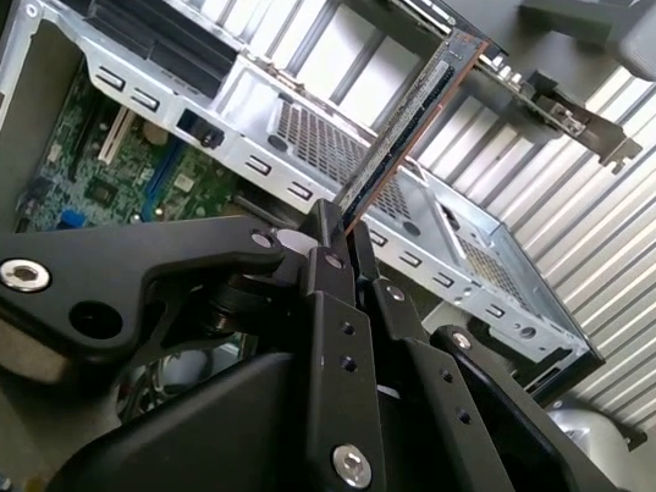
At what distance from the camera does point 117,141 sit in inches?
13.88

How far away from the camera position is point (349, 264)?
0.13 m

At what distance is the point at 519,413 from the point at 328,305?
0.04 meters

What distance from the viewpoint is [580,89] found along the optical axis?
1.189ft

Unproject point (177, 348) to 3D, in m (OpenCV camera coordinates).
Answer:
(-0.031, 0.021, 0.098)

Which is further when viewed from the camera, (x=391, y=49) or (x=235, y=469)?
(x=391, y=49)

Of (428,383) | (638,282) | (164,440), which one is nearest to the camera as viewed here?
(164,440)

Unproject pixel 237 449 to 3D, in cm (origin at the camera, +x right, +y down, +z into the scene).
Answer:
(-1.2, 2.8, 6.5)

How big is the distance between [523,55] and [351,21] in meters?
0.13

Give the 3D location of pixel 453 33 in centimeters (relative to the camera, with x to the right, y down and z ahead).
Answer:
(3.4, -5.8, 13.3)

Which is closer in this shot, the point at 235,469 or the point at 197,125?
the point at 235,469

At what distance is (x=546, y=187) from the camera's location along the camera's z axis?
1.337 ft

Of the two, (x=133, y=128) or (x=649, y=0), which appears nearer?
(x=649, y=0)

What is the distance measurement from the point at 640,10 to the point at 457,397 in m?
0.22

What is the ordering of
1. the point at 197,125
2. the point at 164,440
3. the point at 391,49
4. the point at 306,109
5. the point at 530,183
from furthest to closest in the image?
the point at 530,183, the point at 391,49, the point at 306,109, the point at 197,125, the point at 164,440

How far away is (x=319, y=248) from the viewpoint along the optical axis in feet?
0.41

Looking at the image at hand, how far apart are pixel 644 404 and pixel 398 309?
22.20 inches

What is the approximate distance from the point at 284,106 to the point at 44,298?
0.23m

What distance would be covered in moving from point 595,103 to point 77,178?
40.8 centimetres

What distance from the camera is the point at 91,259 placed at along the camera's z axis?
0.07 meters

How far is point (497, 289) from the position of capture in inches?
10.32

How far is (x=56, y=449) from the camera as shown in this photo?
0.06 meters

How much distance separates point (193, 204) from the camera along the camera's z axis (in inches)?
15.57
